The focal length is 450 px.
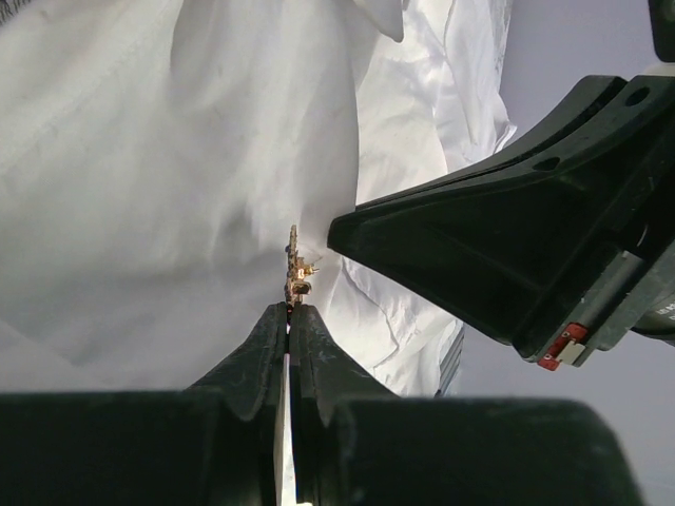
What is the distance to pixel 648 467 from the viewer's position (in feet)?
2.532

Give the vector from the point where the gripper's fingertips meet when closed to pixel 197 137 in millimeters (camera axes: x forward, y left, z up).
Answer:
(1, 33, 59)

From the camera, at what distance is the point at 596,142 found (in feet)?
0.491

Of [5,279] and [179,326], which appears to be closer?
[5,279]

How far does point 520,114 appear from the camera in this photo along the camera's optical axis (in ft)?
2.521

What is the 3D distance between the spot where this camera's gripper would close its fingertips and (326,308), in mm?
106

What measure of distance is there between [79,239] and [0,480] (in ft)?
0.335

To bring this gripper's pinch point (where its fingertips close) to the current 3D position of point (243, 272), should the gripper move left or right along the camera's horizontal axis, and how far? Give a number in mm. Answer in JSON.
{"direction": "left", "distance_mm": 25}

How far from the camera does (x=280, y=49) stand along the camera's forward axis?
0.599 feet

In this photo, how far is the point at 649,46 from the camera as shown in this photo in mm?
688

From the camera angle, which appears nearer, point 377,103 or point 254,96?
point 254,96

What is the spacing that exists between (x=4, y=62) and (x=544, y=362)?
7.23 inches

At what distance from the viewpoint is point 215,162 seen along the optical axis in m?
0.159

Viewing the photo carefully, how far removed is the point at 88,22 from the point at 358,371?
109 mm

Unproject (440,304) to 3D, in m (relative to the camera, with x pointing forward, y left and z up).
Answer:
(0.174, -0.038, -0.019)

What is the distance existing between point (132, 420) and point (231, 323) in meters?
0.158

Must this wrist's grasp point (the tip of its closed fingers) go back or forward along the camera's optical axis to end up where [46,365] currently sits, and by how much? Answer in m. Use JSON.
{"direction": "back", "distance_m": 0.039}

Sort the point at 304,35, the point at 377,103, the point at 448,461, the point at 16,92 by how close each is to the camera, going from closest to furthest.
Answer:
the point at 448,461 < the point at 16,92 < the point at 304,35 < the point at 377,103

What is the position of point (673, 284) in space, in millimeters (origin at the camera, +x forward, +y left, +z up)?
(165, -115, -11)

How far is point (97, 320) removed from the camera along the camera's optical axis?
0.124 metres

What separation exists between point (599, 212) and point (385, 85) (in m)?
0.162

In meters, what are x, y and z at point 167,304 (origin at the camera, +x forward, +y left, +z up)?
(0.149, 0.058, -0.017)

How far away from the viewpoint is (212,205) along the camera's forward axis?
16.1cm

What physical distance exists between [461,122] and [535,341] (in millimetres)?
292

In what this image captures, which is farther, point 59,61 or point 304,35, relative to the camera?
point 304,35

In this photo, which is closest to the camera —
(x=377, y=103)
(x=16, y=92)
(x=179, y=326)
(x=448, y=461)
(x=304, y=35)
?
(x=448, y=461)

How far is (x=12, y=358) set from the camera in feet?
0.332
